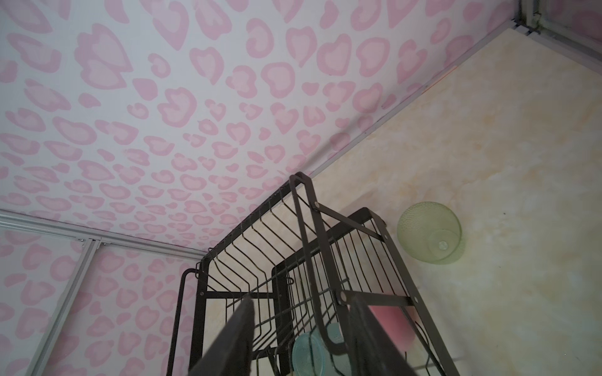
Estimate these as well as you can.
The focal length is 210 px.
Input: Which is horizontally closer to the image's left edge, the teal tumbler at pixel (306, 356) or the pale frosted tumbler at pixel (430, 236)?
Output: the teal tumbler
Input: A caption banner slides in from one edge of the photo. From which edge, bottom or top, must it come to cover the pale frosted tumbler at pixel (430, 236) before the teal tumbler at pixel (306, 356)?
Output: top
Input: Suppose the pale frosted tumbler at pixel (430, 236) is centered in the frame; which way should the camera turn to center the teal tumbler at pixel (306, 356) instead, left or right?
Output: left
